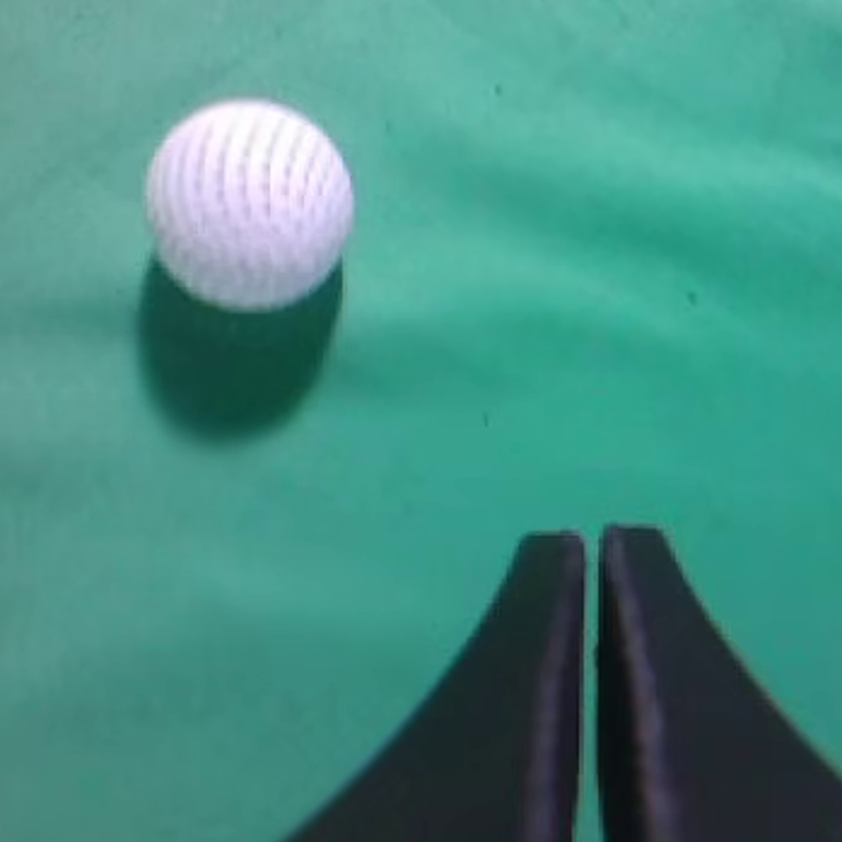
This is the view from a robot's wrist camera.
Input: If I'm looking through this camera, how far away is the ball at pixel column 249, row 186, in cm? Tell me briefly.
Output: Measured from the camera, the ball at pixel column 249, row 186 is 22.4 cm away.
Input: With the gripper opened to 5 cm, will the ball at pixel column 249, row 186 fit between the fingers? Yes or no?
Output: yes
